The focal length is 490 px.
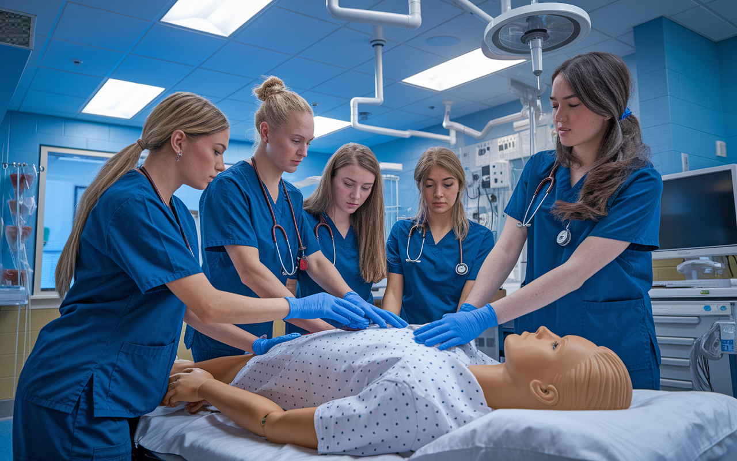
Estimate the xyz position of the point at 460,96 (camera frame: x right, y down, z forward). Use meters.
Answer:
(0.95, -1.37, 5.04)

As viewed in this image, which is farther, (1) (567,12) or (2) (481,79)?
(2) (481,79)

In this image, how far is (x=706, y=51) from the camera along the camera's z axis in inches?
147

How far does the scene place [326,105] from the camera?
5.25m

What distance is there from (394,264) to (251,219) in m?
0.63

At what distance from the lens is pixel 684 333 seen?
7.98 feet

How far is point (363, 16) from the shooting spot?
7.94ft

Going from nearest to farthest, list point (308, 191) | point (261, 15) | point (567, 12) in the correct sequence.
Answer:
point (567, 12) < point (261, 15) < point (308, 191)

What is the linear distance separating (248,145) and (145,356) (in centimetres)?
579

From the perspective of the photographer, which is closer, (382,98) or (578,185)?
(578,185)

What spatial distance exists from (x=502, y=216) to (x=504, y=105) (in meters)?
2.25

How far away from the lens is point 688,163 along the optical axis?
3436 mm

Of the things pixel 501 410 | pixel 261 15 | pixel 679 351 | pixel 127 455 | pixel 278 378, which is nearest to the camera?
pixel 501 410

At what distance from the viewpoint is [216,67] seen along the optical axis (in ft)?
13.9

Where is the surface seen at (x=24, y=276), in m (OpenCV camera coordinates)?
(-2.54, 0.34, 3.64)

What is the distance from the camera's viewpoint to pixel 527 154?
3.25 m

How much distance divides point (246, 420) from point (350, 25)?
3.07 m

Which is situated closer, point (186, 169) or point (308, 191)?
point (186, 169)

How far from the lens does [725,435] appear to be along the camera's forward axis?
885mm

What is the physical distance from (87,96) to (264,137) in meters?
3.99

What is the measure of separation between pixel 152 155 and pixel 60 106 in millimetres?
4606

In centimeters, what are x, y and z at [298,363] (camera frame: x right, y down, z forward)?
(-17, 33, 121)

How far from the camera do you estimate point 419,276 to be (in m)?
1.83
